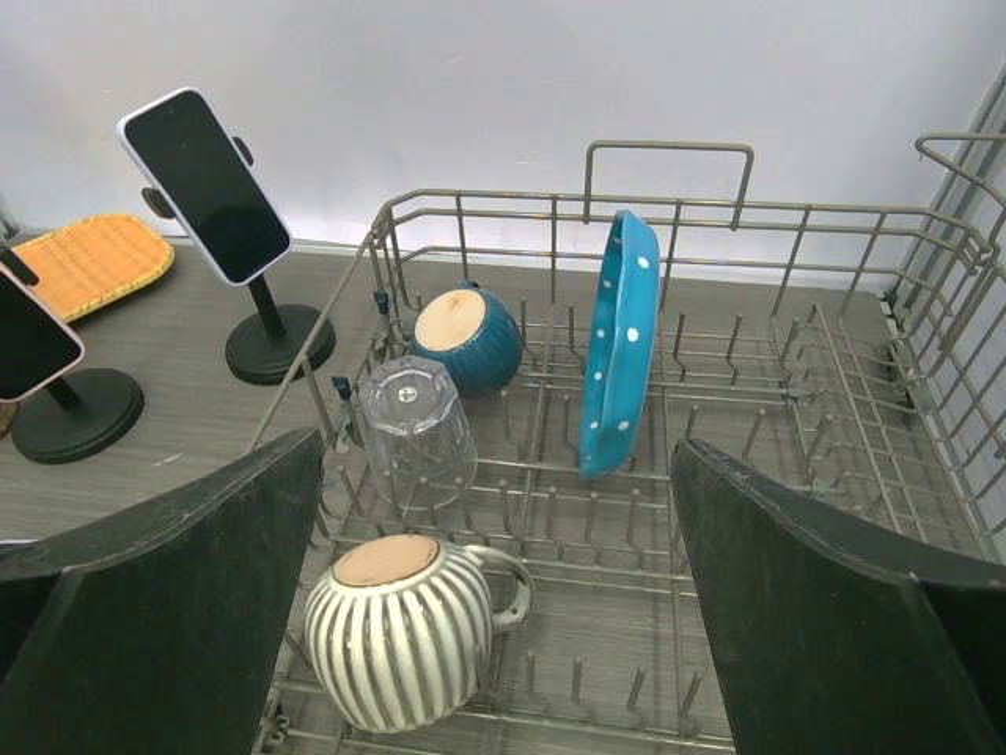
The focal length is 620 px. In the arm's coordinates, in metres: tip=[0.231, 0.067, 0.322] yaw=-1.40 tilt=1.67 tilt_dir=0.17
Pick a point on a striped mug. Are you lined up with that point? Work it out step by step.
Striped mug: at (403, 622)
Going straight down, the gripper lands: below the image
Offset right in the image ≈ -0.056 m
Offset up in the image ≈ 0.035 m
Image right, in the arm's axes = (cos(yaw), sin(yaw)) = (cos(-1.40), sin(-1.40)) = (0.170, -0.985)
Image up, in the arm's axes = (-sin(yaw), cos(yaw)) = (0.985, 0.170)
Move = offset right × image right + offset up × image up = -0.056 × (0.170, -0.985) + 0.035 × (0.985, 0.170) = (0.025, 0.061) m
New position = tip + move = (0.231, 0.067) + (0.025, 0.061) = (0.256, 0.128) m
Length of the move = √(0.025² + 0.061²) = 0.066 m
Lined up (within 0.02 m)? 0.066 ≥ 0.02, so no
